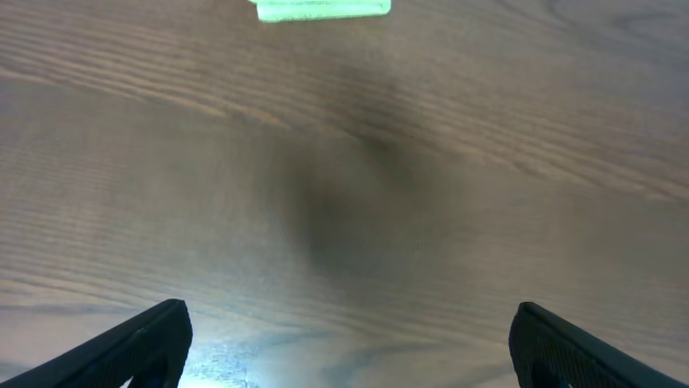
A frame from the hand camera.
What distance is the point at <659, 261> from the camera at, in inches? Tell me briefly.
The camera sees the point at <659, 261> at a depth of 14.7 inches.
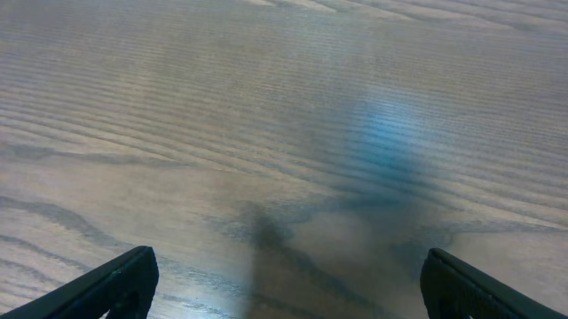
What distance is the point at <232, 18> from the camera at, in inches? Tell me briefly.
The camera sees the point at <232, 18> at a depth of 10.9 inches.
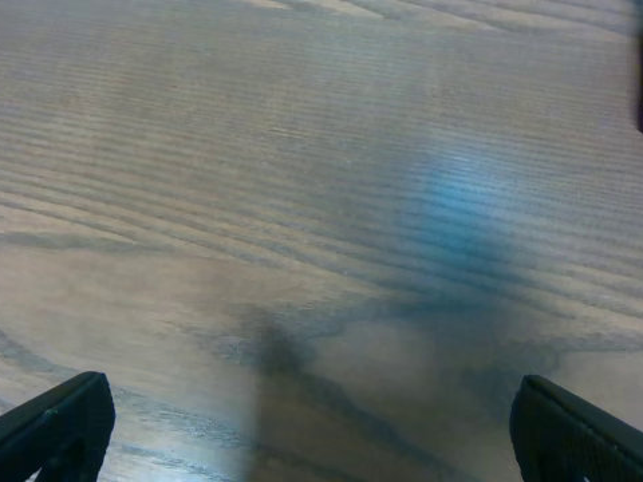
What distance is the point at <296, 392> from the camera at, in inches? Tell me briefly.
The camera sees the point at <296, 392> at a depth of 7.0 inches.
